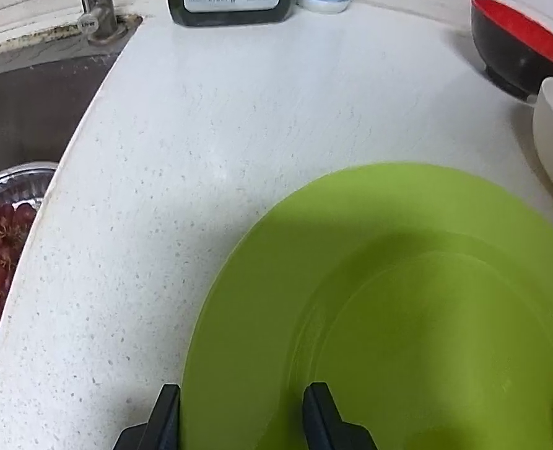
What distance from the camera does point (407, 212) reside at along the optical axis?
0.15m

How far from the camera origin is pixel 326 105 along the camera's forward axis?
22.6 cm

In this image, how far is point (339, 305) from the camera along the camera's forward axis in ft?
0.44

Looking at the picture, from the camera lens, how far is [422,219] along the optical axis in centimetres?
15.4

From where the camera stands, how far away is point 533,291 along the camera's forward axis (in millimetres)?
148

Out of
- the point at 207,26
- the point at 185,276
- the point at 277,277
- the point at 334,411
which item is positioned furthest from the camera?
the point at 207,26

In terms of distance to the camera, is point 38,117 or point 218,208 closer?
point 218,208

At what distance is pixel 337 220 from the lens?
0.475 feet

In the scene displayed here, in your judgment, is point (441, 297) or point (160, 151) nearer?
point (441, 297)

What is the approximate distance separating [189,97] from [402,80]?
151mm

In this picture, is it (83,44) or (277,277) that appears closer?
(277,277)

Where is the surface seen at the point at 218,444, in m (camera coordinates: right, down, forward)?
(-0.015, 0.060, 0.091)

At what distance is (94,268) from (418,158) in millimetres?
177

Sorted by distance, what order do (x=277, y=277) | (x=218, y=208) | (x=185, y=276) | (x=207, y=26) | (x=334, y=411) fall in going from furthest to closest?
(x=207, y=26), (x=218, y=208), (x=185, y=276), (x=277, y=277), (x=334, y=411)

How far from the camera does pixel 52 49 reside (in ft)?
0.98

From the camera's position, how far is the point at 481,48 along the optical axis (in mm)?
266

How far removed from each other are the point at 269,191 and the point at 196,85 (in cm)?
10.2

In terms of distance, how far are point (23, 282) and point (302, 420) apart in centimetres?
13.3

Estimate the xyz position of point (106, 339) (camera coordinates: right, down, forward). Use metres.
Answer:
(-0.065, 0.043, 0.131)

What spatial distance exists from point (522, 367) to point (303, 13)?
0.33 metres

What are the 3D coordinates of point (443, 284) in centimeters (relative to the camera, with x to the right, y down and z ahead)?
(7.1, 2.2, 14.8)

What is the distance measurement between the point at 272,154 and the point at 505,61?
0.717 ft

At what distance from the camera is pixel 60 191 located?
0.572 ft
